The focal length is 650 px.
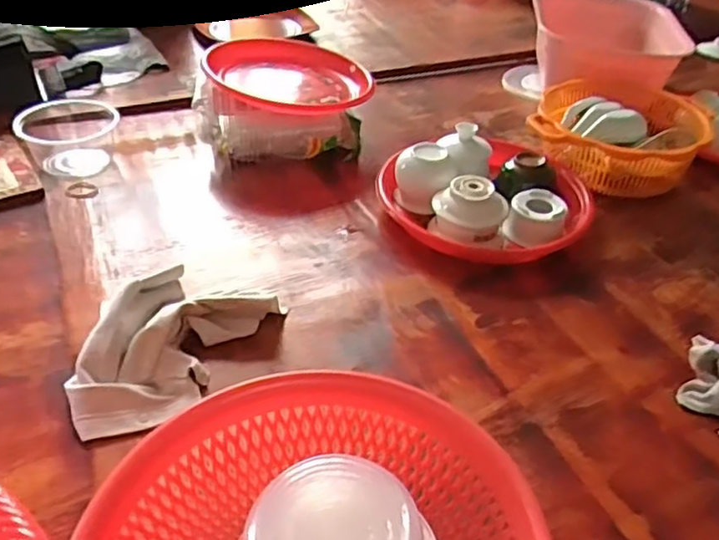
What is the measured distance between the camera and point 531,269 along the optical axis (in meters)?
0.74

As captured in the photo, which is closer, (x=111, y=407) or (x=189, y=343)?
(x=111, y=407)

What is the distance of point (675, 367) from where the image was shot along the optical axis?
0.59 metres

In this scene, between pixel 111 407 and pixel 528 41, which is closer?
pixel 111 407

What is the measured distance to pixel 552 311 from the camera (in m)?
0.65

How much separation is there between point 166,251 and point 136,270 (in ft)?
0.12

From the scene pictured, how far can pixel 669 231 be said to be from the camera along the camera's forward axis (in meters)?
0.78

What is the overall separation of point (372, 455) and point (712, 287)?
45.5 cm

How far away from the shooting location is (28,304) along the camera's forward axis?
634 mm

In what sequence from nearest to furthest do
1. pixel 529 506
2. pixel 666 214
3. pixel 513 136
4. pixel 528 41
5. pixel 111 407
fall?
1. pixel 529 506
2. pixel 111 407
3. pixel 666 214
4. pixel 513 136
5. pixel 528 41

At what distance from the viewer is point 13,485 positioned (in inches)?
19.38

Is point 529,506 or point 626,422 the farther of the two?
point 626,422

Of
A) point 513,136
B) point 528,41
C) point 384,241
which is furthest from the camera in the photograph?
point 528,41

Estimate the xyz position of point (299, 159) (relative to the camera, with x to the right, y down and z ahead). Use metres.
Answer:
(-0.079, -0.147, 0.873)

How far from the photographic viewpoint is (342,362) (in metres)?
0.59

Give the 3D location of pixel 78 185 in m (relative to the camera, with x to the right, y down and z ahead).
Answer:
(-0.332, -0.100, 0.790)

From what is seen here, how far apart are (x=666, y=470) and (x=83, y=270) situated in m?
0.57

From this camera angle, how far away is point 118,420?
0.53 m

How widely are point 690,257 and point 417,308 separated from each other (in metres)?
0.33

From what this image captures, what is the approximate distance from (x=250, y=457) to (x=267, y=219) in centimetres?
35.2

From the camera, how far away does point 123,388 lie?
1.762 feet

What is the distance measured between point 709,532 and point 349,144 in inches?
23.45

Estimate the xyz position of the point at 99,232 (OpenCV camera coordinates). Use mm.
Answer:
(-283, -41, 730)
